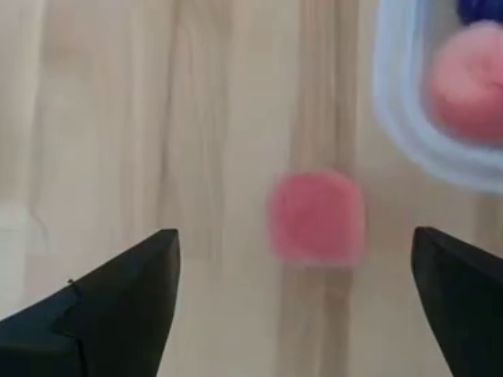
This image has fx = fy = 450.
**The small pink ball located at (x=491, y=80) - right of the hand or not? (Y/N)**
Y

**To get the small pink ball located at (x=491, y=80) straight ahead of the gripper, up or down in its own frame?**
up

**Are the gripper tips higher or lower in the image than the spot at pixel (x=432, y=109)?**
lower

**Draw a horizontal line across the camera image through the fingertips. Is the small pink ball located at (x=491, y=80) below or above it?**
above

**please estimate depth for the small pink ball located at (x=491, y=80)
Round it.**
11 cm

